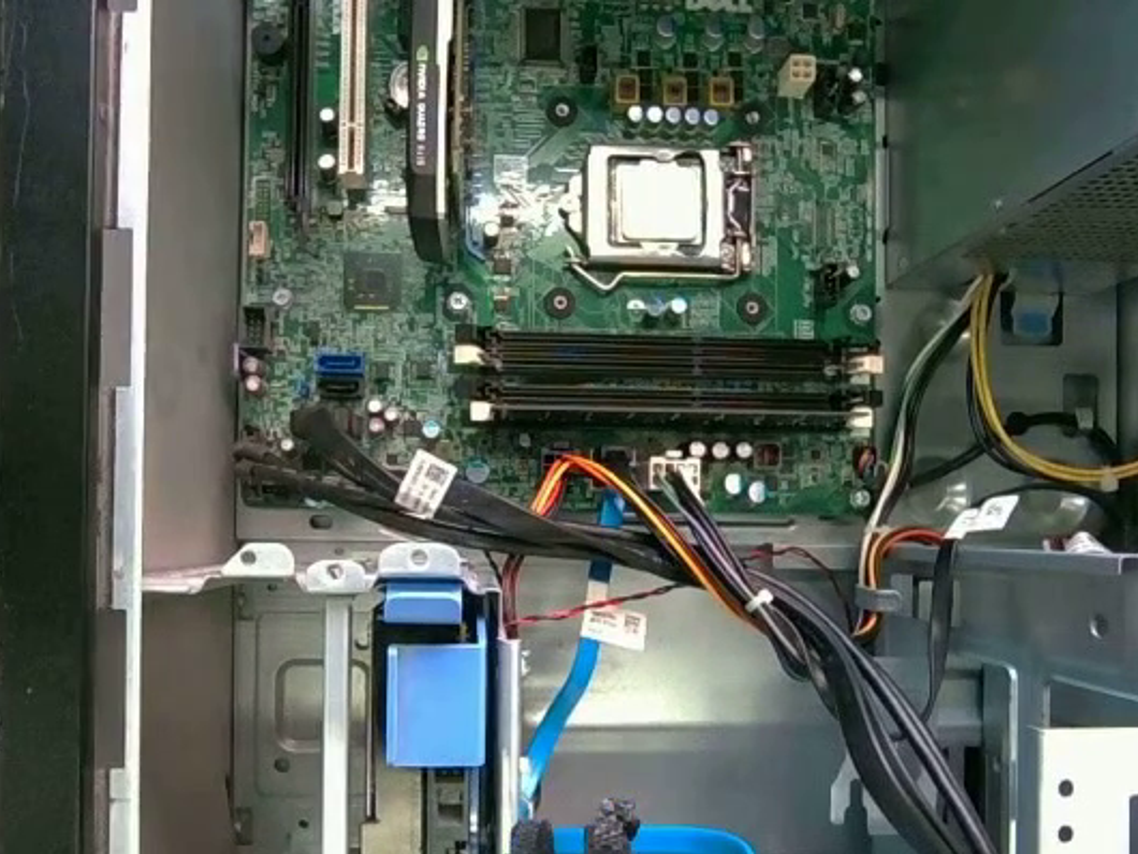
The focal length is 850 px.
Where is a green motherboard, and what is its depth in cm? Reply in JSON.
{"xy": [698, 134], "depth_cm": 32.8}
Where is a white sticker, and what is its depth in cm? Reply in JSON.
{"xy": [426, 481], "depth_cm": 25.2}
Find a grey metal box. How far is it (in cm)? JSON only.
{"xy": [1046, 123], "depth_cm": 24.5}
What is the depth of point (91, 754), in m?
0.17
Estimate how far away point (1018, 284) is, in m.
0.33
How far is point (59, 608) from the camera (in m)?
0.16
